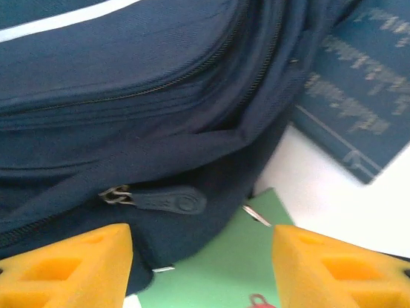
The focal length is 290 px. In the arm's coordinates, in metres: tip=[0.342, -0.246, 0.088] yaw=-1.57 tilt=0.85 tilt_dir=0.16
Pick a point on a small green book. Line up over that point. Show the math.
Small green book: at (228, 264)
Going straight down, the gripper lands at: (222, 242)
Error right in the image ~ 0.003 m
Error up in the image ~ -0.011 m
Image right, in the arm's axes = (cos(yaw), sin(yaw)) = (cos(-1.57), sin(-1.57)) = (0.001, -1.000)
Image up, in the arm's axes = (-sin(yaw), cos(yaw)) = (1.000, 0.001)
Move = error right * image right + error up * image up = 0.003 * (0.001, -1.000) + (-0.011) * (1.000, 0.001) = (-0.011, -0.003) m
Target = tip + move = (0.342, -0.246) + (-0.011, -0.003) = (0.331, -0.249) m
Distance to move = sqrt((-0.011)**2 + (-0.003)**2) = 0.011 m
Lined up before moving (within 0.02 m)? 0.011 < 0.02, so yes
